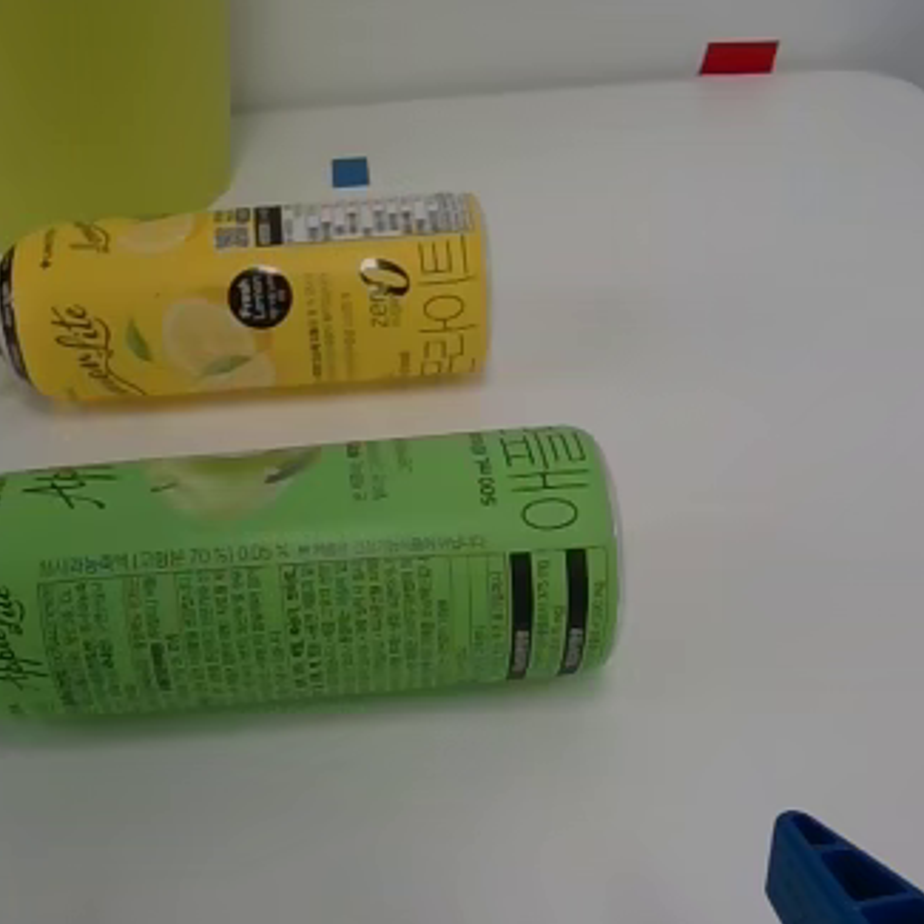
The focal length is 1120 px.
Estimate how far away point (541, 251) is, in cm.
49.2
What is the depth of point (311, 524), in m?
0.26
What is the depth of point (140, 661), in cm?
25.7
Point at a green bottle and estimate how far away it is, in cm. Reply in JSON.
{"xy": [251, 578], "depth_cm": 25.3}
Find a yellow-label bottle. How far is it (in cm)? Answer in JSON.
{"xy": [373, 288], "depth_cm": 37.1}
